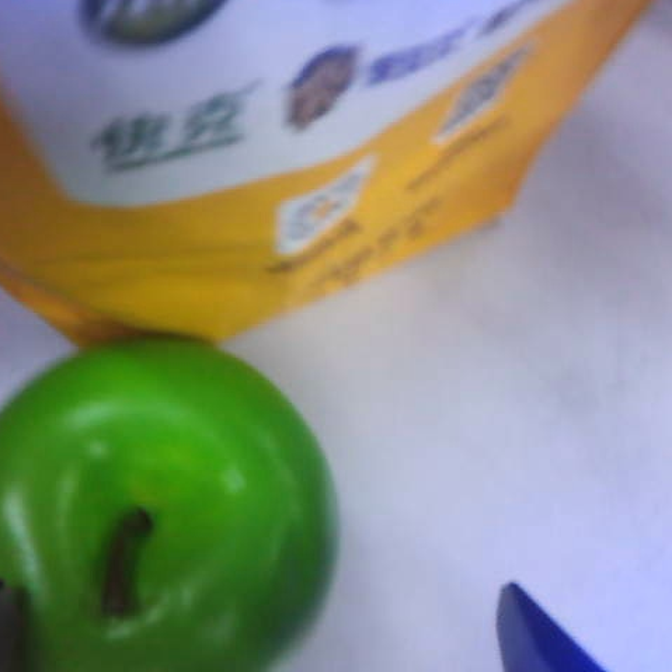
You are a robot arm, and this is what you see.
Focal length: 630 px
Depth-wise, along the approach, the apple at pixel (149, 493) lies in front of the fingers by 20 millimetres.
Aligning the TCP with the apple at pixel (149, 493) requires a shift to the left.
